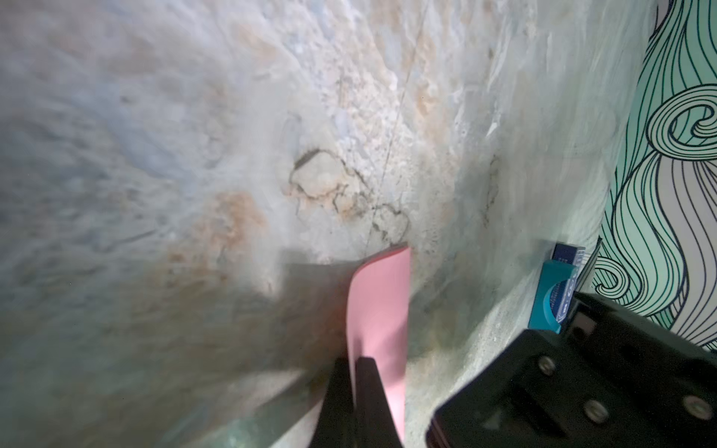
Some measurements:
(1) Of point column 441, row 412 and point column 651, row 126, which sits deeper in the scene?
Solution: Point column 651, row 126
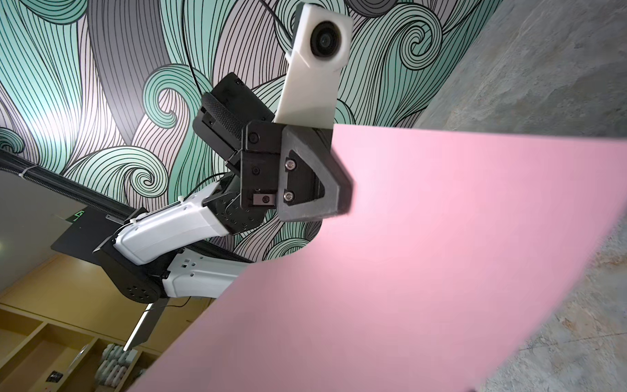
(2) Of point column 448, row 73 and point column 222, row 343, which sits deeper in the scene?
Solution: Point column 448, row 73
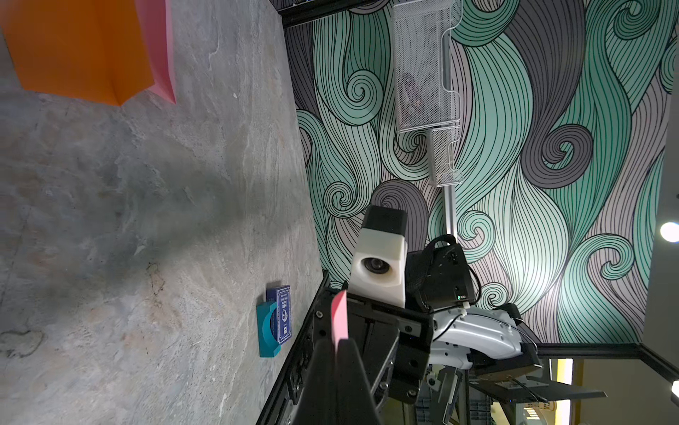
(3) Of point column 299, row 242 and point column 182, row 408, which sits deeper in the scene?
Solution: Point column 299, row 242
